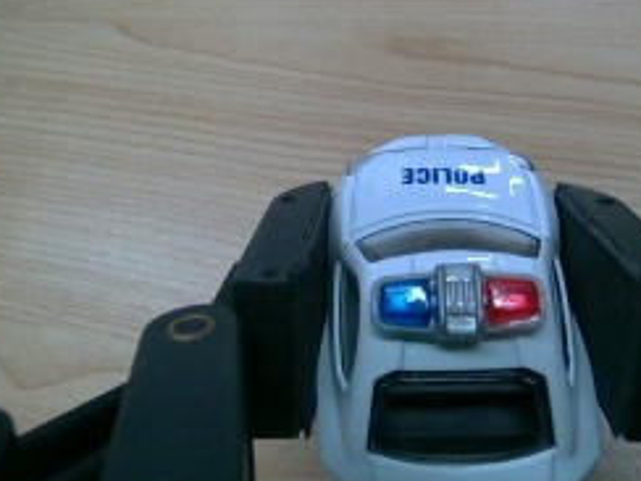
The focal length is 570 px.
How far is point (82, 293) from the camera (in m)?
0.143
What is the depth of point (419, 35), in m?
0.165
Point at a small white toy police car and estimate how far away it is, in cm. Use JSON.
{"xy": [458, 421], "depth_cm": 7.5}
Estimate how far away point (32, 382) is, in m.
0.134
